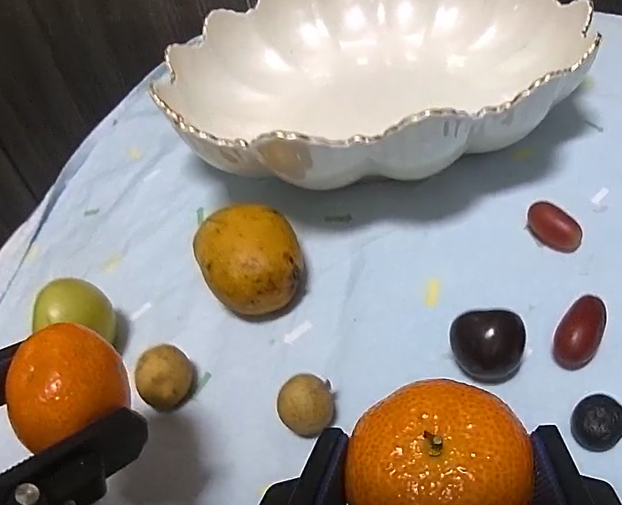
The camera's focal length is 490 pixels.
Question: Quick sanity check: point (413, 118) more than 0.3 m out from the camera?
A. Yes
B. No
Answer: B. No

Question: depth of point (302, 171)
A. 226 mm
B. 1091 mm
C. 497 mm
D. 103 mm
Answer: A. 226 mm

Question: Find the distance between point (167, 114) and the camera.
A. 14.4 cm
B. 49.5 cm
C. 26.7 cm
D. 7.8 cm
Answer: C. 26.7 cm

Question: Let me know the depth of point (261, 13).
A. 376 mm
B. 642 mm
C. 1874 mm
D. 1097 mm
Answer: A. 376 mm

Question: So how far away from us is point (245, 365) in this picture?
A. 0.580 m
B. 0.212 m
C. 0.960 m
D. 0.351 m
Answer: B. 0.212 m

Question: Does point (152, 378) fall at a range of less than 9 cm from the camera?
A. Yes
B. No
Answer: B. No

